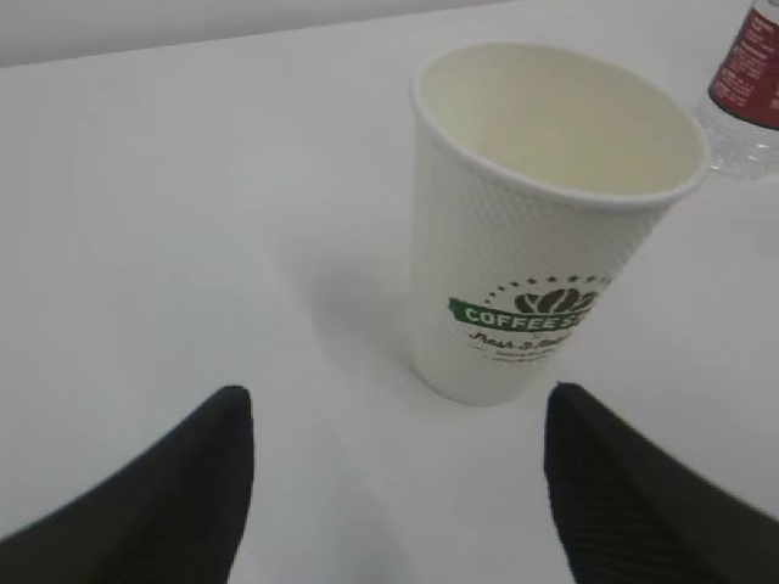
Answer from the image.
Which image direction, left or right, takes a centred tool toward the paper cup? Right.
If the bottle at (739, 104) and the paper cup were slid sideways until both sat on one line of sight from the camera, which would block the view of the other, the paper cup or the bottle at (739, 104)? The paper cup.
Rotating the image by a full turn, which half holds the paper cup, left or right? Right.
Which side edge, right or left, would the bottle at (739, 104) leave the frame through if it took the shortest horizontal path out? Right.
